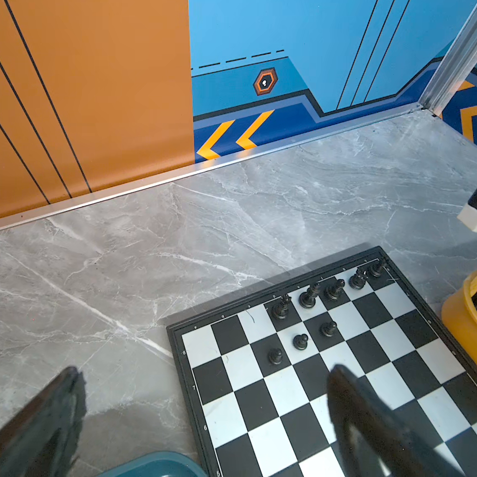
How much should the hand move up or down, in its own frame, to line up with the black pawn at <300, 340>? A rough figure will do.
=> Down 0.16 m
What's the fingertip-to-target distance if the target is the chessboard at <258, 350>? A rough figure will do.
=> Approximately 0.25 m
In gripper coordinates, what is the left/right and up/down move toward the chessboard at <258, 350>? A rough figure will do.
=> Right 0.06 m, then down 0.18 m
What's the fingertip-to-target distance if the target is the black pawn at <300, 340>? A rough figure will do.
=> Approximately 0.25 m
